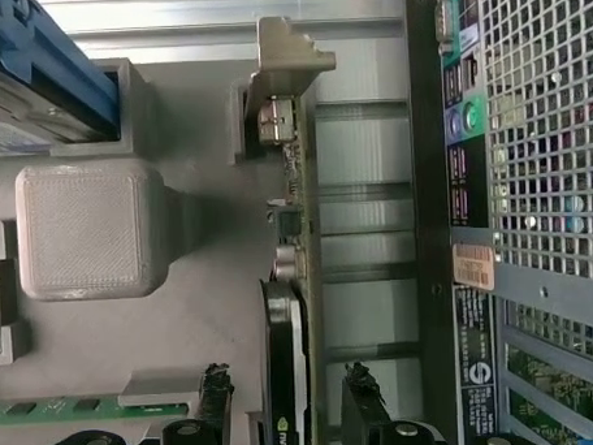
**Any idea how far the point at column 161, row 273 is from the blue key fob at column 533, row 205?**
I can't spot any blue key fob.

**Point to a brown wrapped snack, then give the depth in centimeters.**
I can't answer that: there isn't a brown wrapped snack in the photo.

**Can the camera see the gpu right now? (yes/no)**
yes

